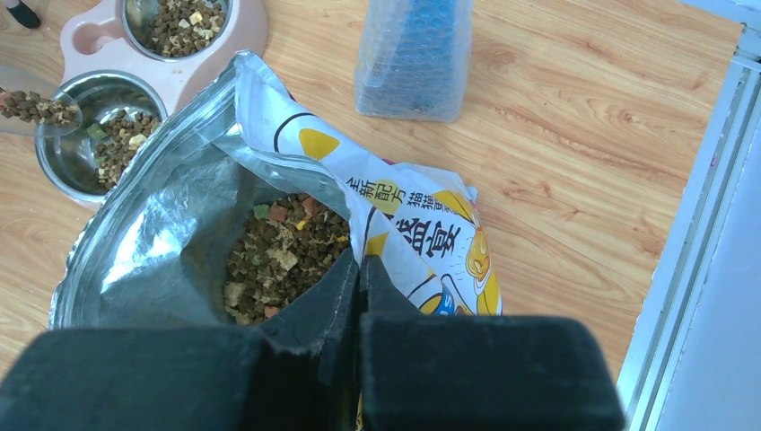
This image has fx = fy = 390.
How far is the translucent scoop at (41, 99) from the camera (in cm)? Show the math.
Real span ~ 5.5 cm
Edge pixels: (41, 79), (41, 136)
Span in the image = 136 - 79 = 57 px
Depth = focal length * real span / span in the image = 390 * 5.5 / 57 = 37.6 cm
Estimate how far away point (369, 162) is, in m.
0.203
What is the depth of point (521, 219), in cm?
42.0
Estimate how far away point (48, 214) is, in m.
0.427
